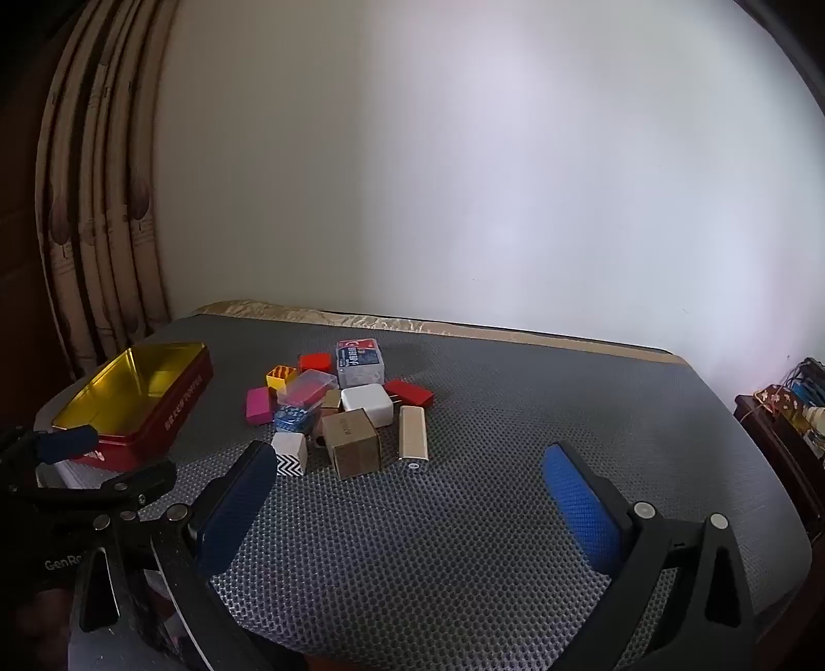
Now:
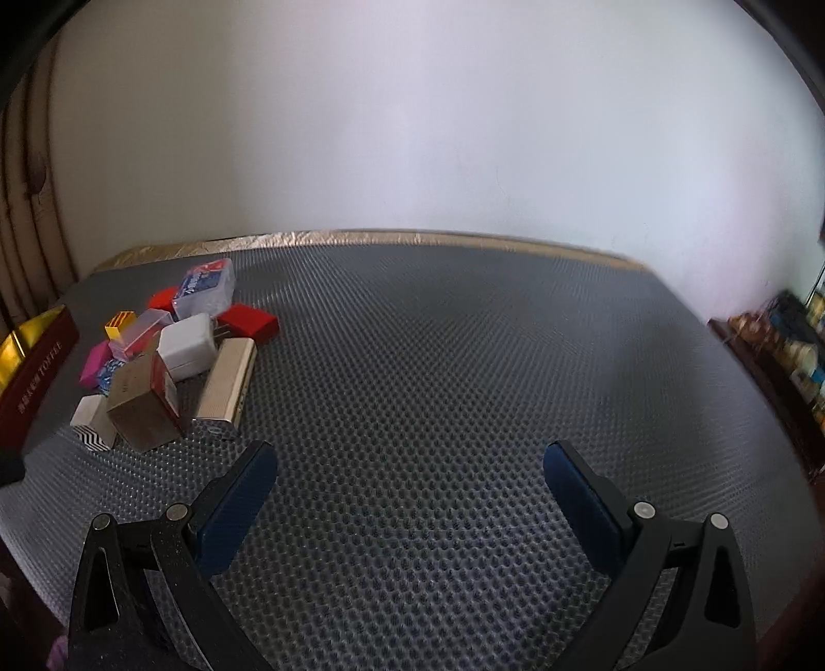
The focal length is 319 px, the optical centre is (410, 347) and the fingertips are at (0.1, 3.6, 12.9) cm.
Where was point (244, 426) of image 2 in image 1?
[430, 464]
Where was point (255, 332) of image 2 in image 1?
[422, 403]
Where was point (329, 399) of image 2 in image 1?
[489, 453]
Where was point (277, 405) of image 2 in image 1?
[449, 453]
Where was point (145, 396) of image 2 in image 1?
[370, 439]
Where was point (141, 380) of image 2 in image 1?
[363, 427]
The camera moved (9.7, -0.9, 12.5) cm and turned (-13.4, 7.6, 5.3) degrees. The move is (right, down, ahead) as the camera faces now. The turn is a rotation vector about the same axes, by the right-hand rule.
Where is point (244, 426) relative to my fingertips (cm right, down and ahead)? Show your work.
Match in image 1: (430, 464)
Lens distortion: too large to triangulate
Depth ≈ 18.4 cm
Right of the camera ≈ -10.9 cm
Down from the camera ≈ 5.2 cm
From the fingertips = (right, down, depth) - fingertips = (-10.9, 5.2, 18.4) - (0.1, 3.6, 12.9) = (-11.0, 1.6, 5.5) cm
Between the fingers? no
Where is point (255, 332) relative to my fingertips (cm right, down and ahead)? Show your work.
Match in image 1: (422, 403)
Lens distortion: too large to triangulate
Depth ≈ 24.2 cm
Right of the camera ≈ -12.8 cm
Down from the camera ≈ -1.2 cm
From the fingertips = (right, down, depth) - fingertips = (-12.8, -1.2, 24.2) - (0.1, 3.6, 12.9) = (-12.9, -4.8, 11.3) cm
Between the fingers? no
